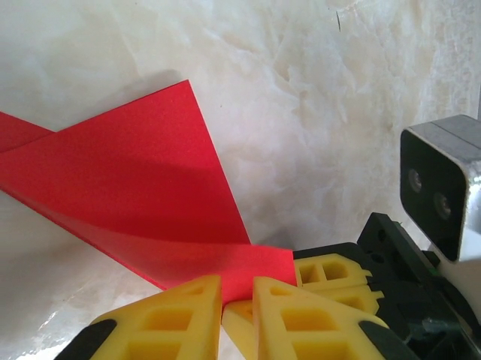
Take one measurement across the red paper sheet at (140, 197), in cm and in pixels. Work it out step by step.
Real size ≈ 7.0 cm
Endpoints: (123, 105), (158, 285)
Size in pixels = √((158 - 123)² + (285 - 105)²) = 183 px
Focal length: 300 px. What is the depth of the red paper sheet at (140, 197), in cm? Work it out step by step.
Depth = focal length · real size / size in pixels = 300 · 7.0 / 183 = 11.5 cm
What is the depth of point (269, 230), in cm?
16.6
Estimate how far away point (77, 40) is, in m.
0.095
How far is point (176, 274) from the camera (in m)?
0.119
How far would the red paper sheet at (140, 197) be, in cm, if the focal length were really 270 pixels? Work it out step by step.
Depth = focal length · real size / size in pixels = 270 · 7.0 / 183 = 10.3 cm
